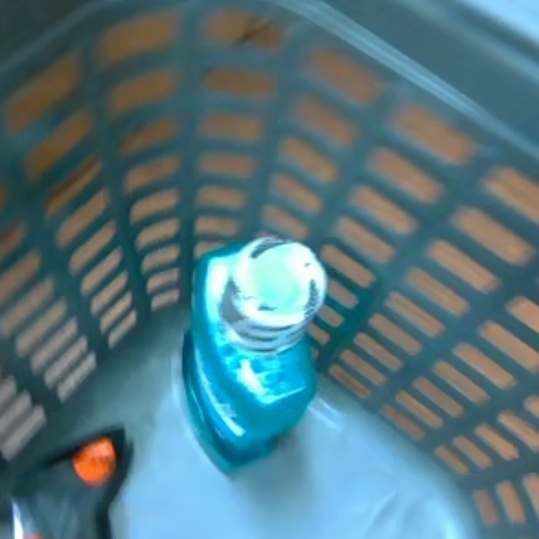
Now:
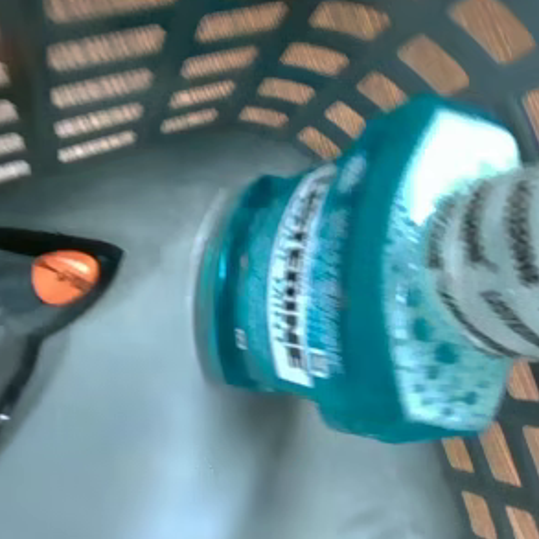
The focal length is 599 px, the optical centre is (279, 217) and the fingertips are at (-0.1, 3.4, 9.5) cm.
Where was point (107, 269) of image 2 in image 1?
[118, 441]
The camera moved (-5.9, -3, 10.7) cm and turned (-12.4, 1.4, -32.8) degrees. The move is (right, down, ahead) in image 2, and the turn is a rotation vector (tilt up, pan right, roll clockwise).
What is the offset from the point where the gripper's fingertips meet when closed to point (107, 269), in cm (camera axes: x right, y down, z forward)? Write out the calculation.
Same point in image 1: (118, 441)
Lens distortion: small
Without the rotation = (118, 441) rotated by (12.4, -1.4, 32.8) degrees = (51, 189)
Parallax in y = 189 - 269 = -80 px
Pixels from centre = 189 - 217 = -28 px
Depth = (focal length * move down - pixels from centre * move ahead) / parallax = (599 * (-3) - (-28) * 10.7) / (-80) = (-1797 - (-299.6)) / (-80) = -1497.4 / (-80) = 18.7 cm
Right of the camera = (x - centre x) * depth / focal length = (107 - 279) * 18.7 / 599 = -5.4 cm
Down from the camera = (y - centre y) * depth / focal length = (269 - 217) * 18.7 / 599 = 1.6 cm
Offset = (right, down, depth) - fingertips = (-5.4, 1.6, 18.7) - (-0.1, 3.4, 9.5) = (-5.3, -1.8, 9.2) cm
Would the fingertips close on that exact spot? no
